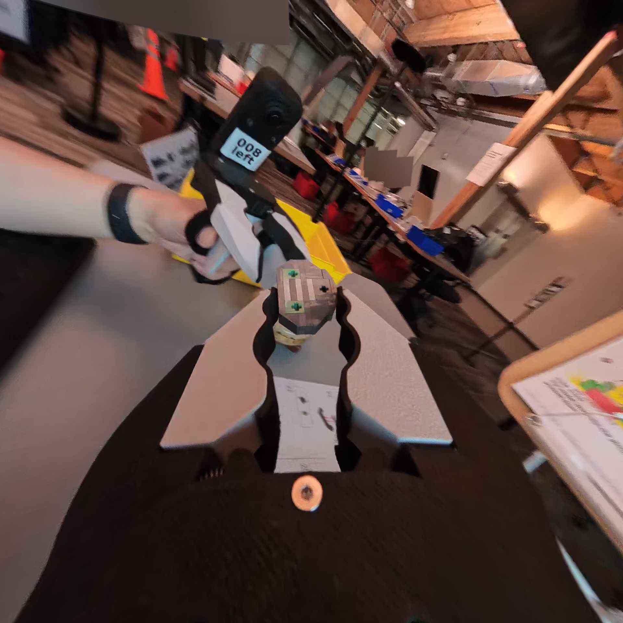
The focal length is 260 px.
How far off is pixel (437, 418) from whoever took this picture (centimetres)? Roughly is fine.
7
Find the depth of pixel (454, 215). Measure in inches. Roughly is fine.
127
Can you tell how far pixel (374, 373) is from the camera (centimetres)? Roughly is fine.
8
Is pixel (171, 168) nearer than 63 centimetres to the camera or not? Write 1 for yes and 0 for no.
0
